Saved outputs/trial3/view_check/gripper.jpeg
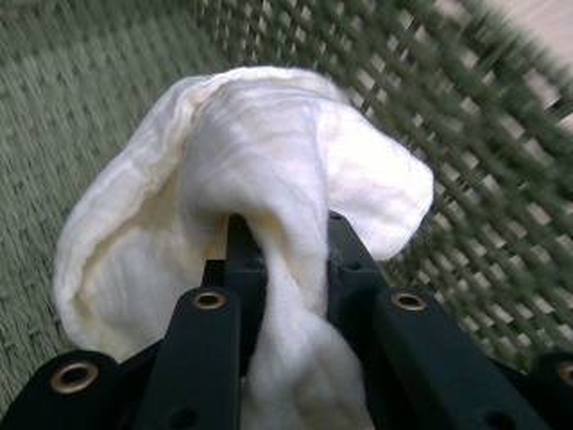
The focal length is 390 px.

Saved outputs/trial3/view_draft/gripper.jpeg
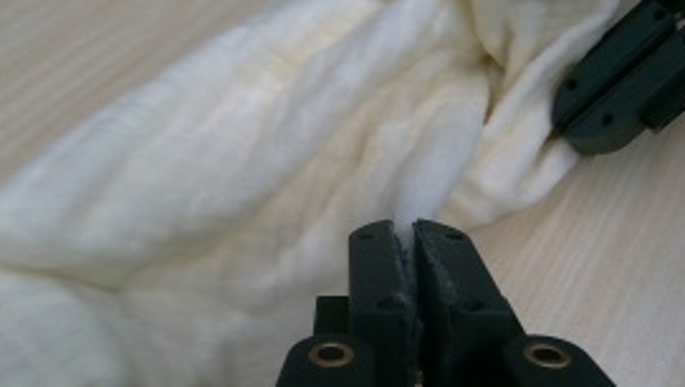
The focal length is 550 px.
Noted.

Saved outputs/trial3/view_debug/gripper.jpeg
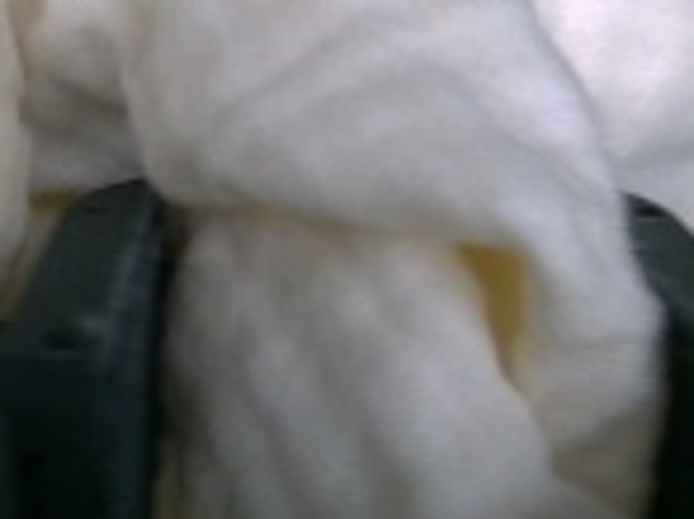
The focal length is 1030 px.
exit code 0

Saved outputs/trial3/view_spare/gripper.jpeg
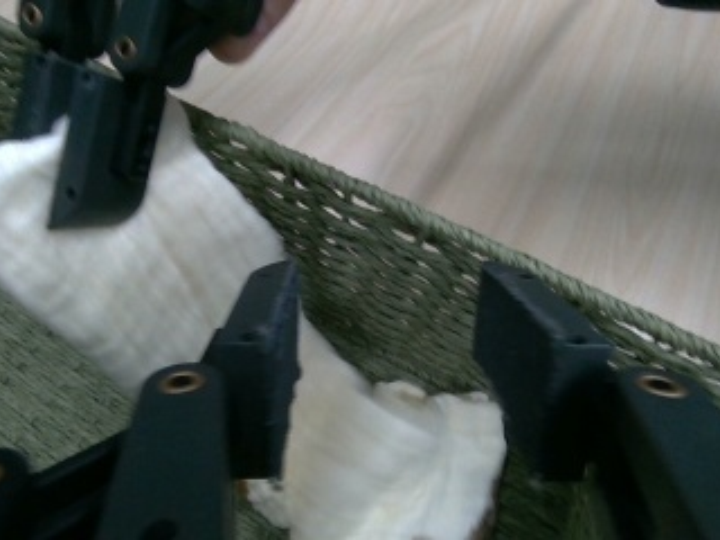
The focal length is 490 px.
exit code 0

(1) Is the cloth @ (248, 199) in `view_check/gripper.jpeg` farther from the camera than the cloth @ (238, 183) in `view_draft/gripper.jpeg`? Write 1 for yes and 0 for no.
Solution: 0
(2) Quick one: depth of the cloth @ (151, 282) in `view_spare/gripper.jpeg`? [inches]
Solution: 5.7 inches
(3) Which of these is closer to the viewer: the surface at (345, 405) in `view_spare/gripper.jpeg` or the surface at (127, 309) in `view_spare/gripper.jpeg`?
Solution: the surface at (127, 309) in `view_spare/gripper.jpeg`
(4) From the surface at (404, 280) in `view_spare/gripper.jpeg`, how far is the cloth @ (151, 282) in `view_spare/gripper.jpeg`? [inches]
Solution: 3.7 inches
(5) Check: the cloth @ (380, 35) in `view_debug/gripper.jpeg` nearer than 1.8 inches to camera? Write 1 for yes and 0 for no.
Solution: 0
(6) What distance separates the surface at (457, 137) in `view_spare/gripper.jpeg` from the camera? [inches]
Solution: 13.5 inches
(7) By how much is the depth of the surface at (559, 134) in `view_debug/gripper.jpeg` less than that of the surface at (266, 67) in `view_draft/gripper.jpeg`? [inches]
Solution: 2.3 inches
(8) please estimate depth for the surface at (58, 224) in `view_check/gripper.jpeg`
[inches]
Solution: 7.1 inches
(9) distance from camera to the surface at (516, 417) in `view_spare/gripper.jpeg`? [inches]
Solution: 3.3 inches
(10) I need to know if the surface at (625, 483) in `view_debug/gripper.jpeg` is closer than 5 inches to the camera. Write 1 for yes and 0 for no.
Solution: 1
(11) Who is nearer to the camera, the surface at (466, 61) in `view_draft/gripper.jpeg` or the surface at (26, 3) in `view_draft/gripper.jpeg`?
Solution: the surface at (466, 61) in `view_draft/gripper.jpeg`
